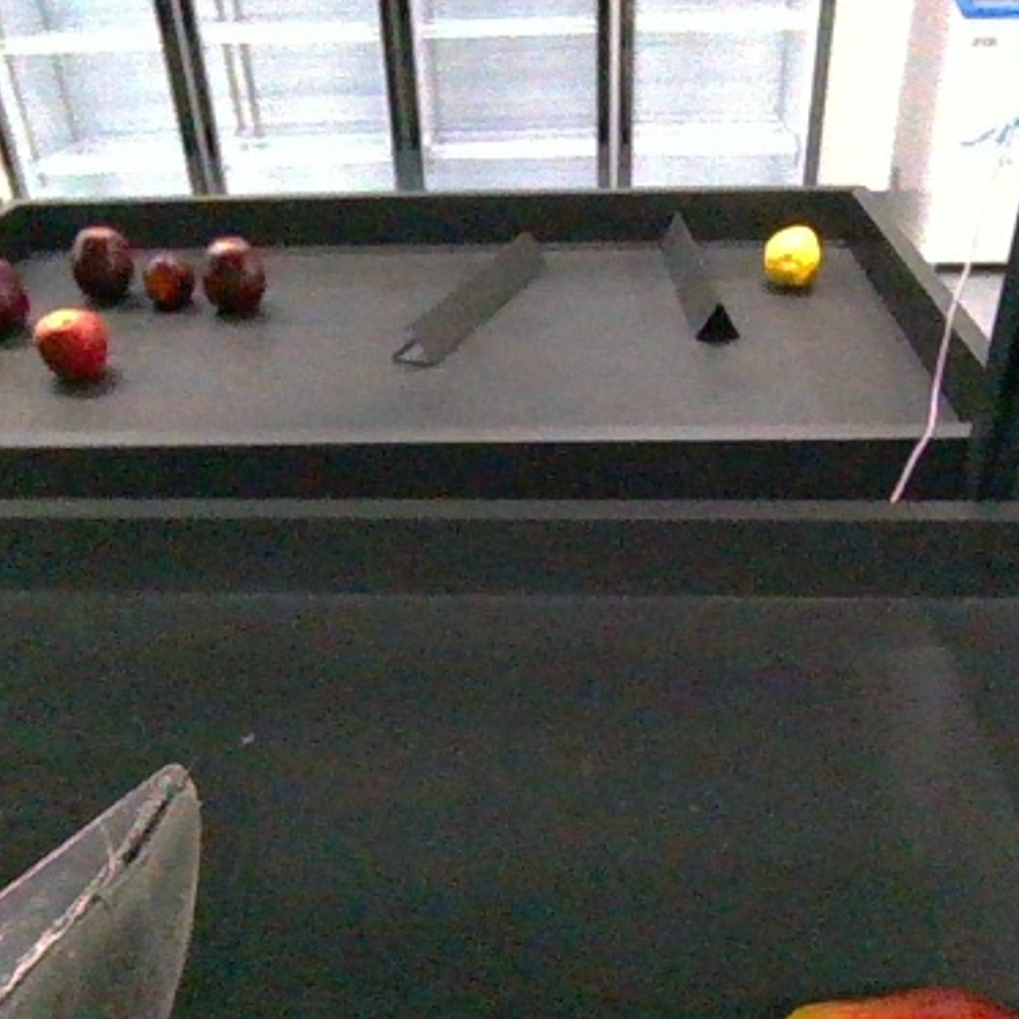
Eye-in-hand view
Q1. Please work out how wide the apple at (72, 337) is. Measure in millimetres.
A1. Around 73 millimetres

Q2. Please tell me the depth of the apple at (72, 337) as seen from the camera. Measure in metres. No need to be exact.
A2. Around 1.17 metres

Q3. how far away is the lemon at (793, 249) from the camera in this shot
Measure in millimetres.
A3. Around 1368 millimetres

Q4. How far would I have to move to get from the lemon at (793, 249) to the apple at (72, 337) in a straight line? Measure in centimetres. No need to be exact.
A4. Around 86 centimetres

